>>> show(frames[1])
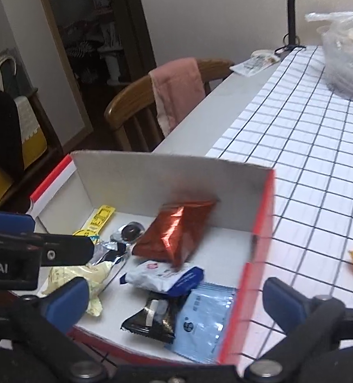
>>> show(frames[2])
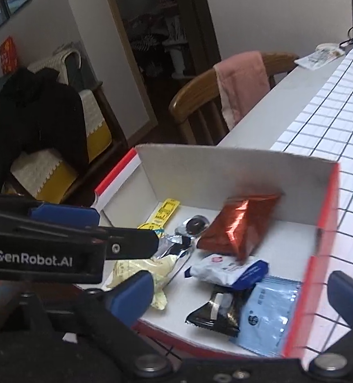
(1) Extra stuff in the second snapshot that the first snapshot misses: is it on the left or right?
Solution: Left.
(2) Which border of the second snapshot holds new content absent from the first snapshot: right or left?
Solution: Left.
